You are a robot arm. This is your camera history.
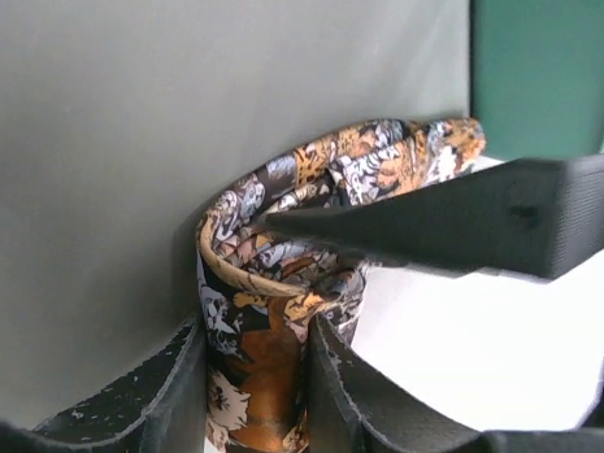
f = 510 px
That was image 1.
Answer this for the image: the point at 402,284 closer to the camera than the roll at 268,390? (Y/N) N.
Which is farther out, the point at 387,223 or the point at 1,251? point at 387,223
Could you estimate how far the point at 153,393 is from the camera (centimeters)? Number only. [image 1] 8.3
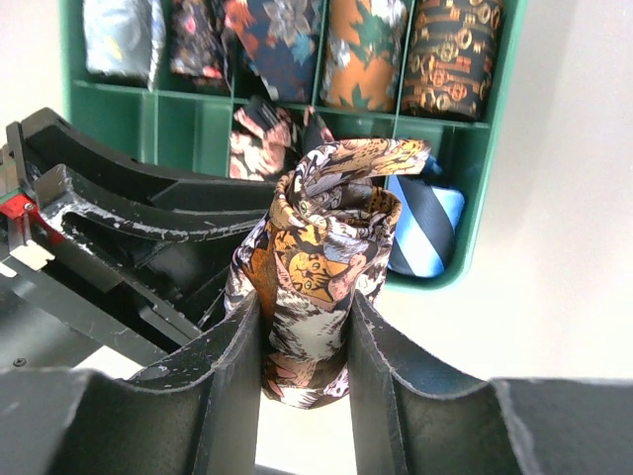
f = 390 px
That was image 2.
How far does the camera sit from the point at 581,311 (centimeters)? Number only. 34.4
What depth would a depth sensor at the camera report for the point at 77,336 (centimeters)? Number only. 14.2
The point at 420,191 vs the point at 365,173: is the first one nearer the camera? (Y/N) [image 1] Y.
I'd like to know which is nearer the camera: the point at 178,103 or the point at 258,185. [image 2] point at 258,185
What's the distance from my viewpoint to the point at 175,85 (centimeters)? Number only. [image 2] 29.7
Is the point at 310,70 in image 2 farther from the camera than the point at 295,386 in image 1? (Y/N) Y.
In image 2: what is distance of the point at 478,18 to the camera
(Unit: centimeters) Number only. 23.0
